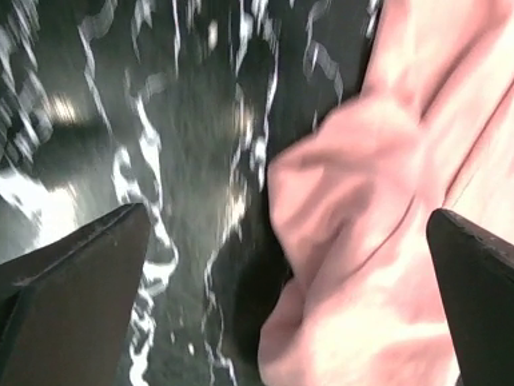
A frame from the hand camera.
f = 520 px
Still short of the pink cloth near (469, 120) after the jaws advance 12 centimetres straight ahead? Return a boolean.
true
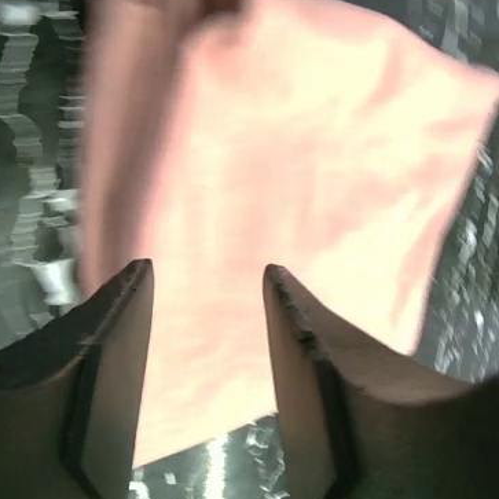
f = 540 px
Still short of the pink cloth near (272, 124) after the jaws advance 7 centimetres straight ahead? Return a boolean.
true
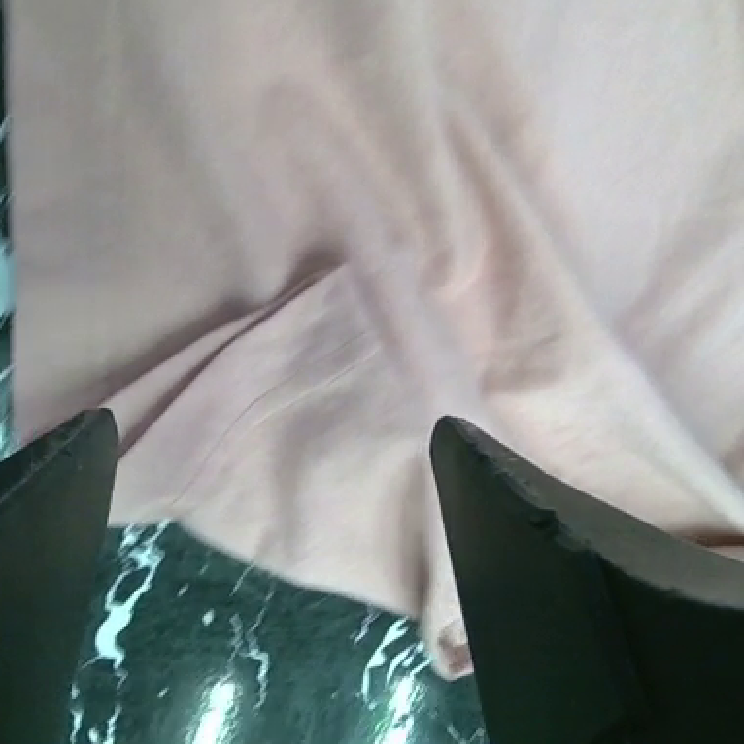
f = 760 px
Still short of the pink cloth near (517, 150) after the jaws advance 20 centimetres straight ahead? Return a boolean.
false
